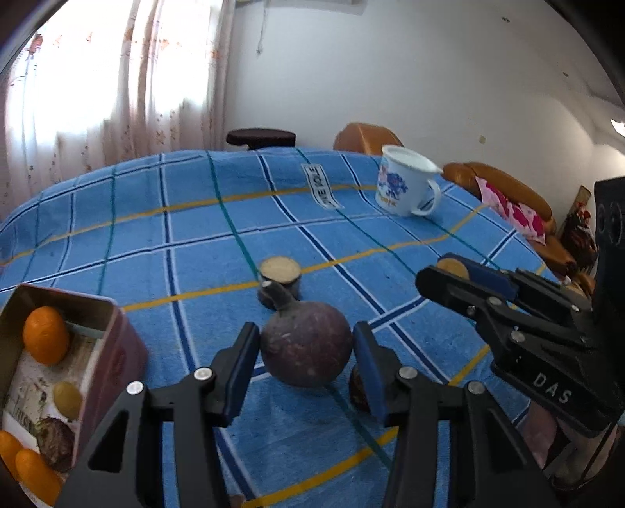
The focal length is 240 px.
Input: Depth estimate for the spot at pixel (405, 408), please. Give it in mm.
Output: Somewhere near 62 mm.
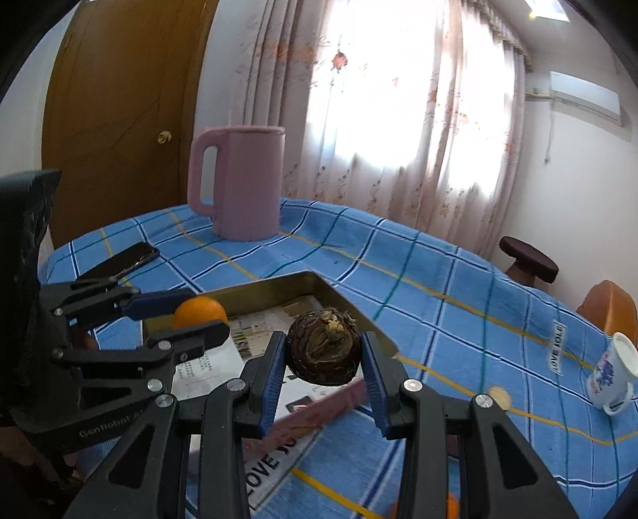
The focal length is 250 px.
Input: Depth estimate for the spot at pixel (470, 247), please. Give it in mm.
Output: Somewhere near 1836 mm.
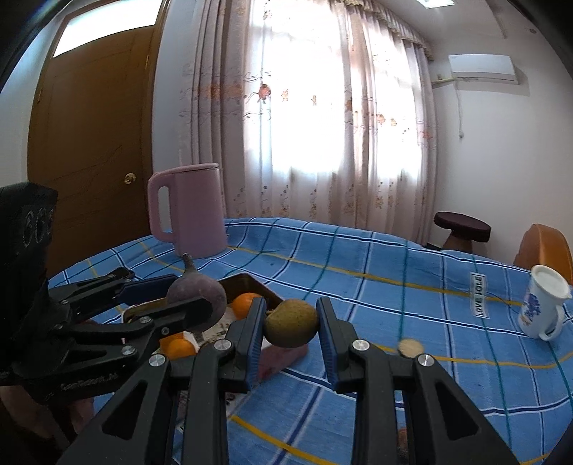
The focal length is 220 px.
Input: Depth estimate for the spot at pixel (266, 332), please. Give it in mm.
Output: Somewhere near 104 mm.
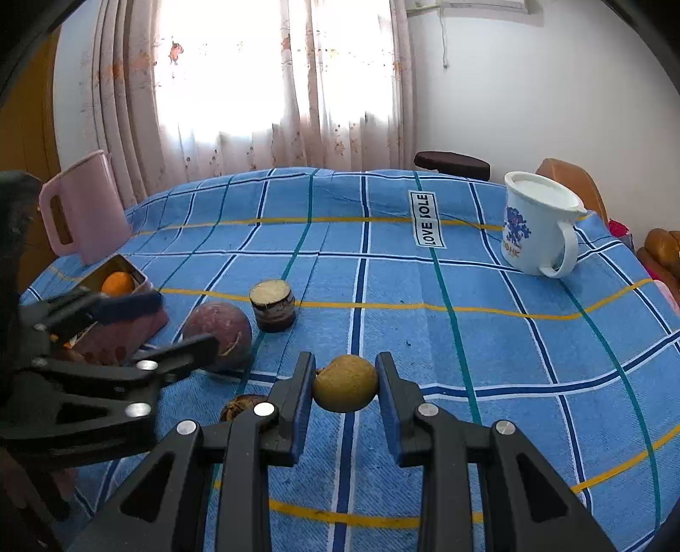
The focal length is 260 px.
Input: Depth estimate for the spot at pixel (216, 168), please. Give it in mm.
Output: Somewhere near 1029 mm.
